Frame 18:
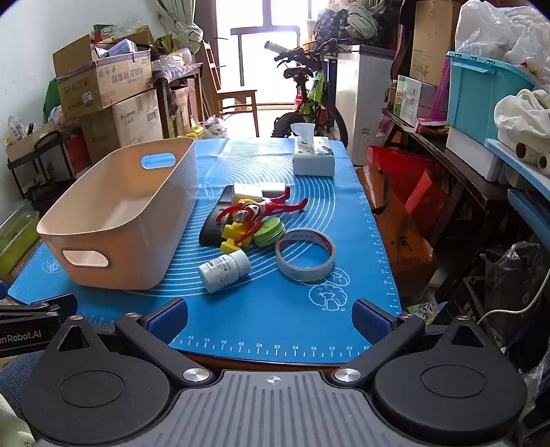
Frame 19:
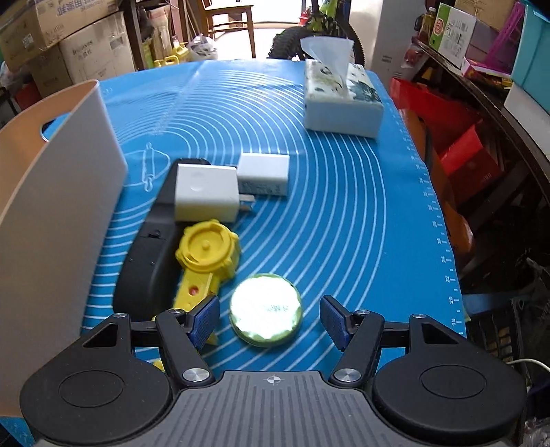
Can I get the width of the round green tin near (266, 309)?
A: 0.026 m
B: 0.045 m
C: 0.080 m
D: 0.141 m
B

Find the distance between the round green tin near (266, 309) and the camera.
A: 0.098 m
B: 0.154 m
B

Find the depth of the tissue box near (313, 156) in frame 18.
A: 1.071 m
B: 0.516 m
B

